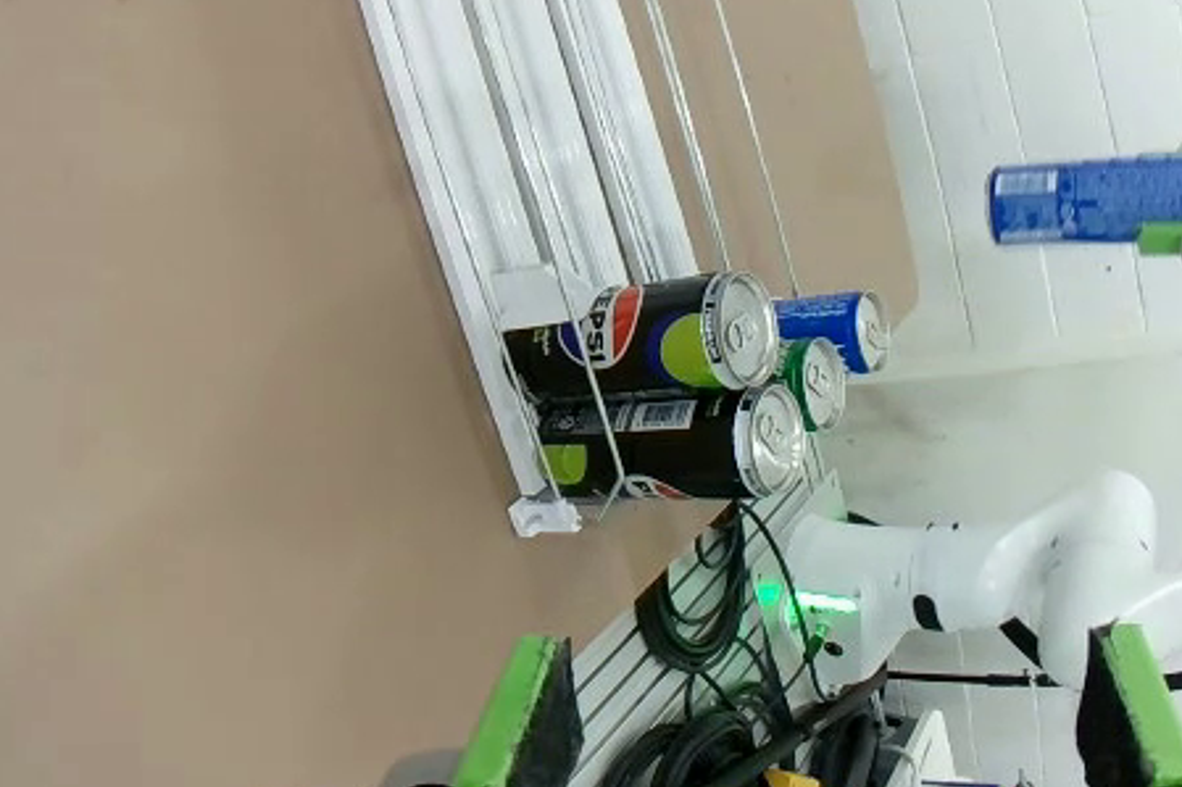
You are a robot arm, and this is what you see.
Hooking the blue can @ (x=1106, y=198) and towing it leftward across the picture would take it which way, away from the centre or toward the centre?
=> toward the centre
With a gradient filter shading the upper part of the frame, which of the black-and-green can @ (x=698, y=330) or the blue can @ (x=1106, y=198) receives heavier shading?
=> the blue can
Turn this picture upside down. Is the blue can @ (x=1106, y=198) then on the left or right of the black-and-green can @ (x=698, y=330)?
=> left
